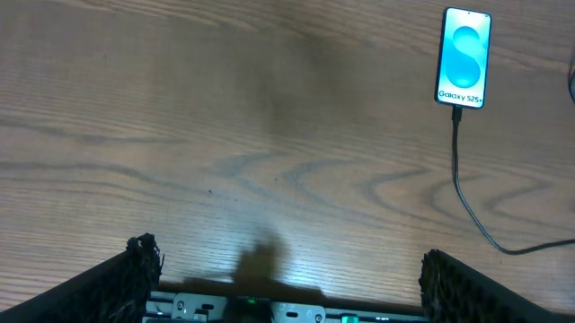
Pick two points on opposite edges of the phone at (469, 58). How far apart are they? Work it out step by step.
Actual size ≈ 7.5 cm
Edge pixels: (439, 55), (487, 60)
Size in pixels = √((487 - 439)² + (60 - 55)²) = 48 px
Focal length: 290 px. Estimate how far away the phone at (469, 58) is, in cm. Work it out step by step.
Depth = focal length × actual size / size in pixels = 290 × 7.5 / 48 = 45.3 cm
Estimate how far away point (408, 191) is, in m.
0.43
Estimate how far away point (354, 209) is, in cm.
42.4
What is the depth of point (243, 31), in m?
0.44
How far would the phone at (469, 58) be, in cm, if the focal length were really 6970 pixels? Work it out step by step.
Depth = focal length × actual size / size in pixels = 6970 × 7.5 / 48 = 1089.1 cm
